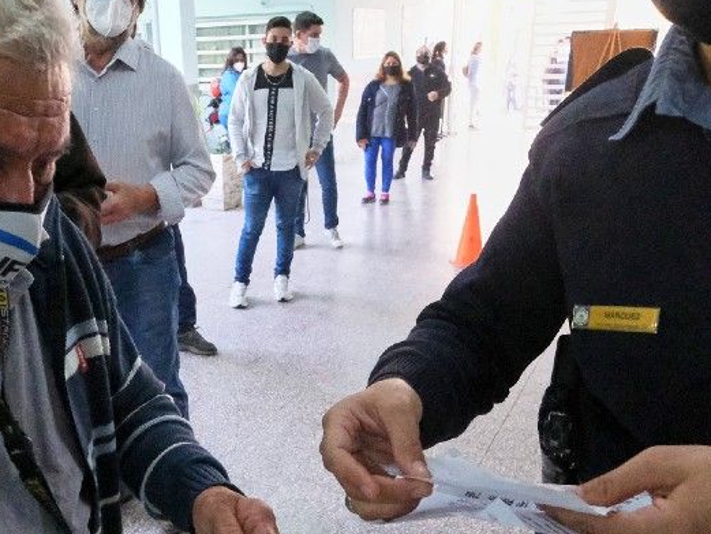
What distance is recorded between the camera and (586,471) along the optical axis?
982 mm

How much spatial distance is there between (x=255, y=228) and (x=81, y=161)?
273cm

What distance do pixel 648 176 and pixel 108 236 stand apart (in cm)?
166

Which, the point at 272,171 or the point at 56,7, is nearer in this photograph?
the point at 56,7

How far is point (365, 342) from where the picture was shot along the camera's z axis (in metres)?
3.75

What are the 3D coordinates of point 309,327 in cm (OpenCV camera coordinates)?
(-28, 33, 393)

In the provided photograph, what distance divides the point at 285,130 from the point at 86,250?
128 inches

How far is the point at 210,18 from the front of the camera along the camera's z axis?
427 inches

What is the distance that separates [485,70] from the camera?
1732cm

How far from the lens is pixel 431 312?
1.07 metres

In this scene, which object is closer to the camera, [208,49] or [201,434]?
[201,434]

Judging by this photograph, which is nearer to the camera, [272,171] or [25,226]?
[25,226]

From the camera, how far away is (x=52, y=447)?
86 cm

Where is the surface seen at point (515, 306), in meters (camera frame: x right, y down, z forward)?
(0.22, 0.06, 1.05)

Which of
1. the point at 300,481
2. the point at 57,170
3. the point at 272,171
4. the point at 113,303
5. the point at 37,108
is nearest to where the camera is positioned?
the point at 37,108

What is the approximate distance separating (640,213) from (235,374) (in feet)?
8.80

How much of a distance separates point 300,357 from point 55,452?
2.69m

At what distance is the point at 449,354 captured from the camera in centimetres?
99

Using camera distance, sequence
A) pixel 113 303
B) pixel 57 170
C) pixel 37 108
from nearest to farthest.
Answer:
pixel 37 108, pixel 113 303, pixel 57 170

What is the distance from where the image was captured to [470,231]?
198 inches

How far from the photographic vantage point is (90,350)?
3.10ft

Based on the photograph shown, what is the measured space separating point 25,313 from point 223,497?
0.36 meters

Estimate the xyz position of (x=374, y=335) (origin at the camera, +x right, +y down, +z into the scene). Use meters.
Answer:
(0.08, 0.37, 3.84)
